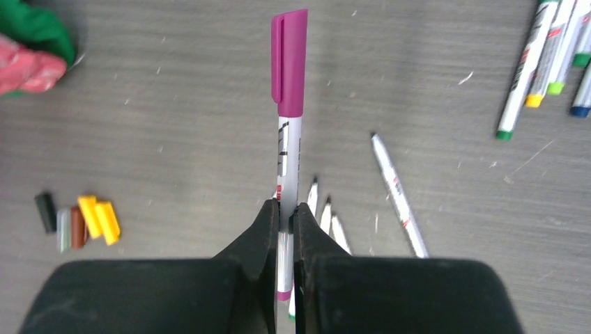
[INFO] viewer distance to the white pen at pixel column 286, row 160 (centimeters): 13.1
[INFO] direct distance point column 57, row 138–the white pen at pixel column 286, row 160 (centimeters): 27.9
[INFO] lens-to-point column 204, row 229 distance (centimeters): 28.4
[INFO] straight-line distance point column 385, row 21 to point column 529, row 272 (centimeters): 23.8
